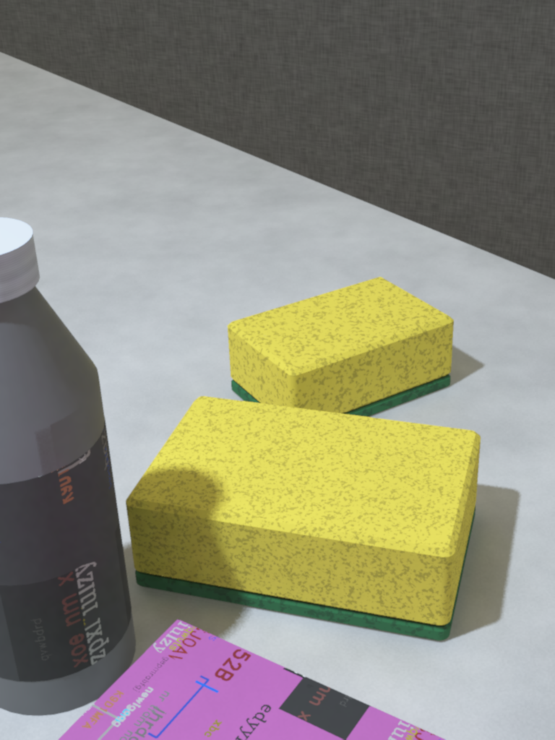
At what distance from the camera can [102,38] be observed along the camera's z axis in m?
2.979

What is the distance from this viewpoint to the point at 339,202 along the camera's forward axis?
0.707 meters

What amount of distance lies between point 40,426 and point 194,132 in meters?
0.620

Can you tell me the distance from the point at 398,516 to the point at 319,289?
0.263 metres

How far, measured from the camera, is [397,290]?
19.64 inches

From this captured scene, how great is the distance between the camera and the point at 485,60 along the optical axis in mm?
2523

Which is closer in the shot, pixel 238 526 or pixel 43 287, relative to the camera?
pixel 238 526

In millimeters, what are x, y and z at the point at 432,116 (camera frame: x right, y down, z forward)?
(398, -650, 2649)

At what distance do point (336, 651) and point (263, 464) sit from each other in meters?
0.071

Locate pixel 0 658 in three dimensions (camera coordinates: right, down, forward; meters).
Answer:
(-0.085, 0.088, 0.315)

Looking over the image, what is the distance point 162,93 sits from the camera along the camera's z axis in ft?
9.763

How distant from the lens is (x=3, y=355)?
273mm

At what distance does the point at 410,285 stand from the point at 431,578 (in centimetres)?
28.1

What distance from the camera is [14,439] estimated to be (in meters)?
0.275

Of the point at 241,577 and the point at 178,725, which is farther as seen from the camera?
the point at 241,577

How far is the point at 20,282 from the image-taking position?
0.271 meters

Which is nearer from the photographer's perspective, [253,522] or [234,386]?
[253,522]

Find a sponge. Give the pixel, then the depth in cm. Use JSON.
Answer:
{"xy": [342, 350], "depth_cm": 44.9}
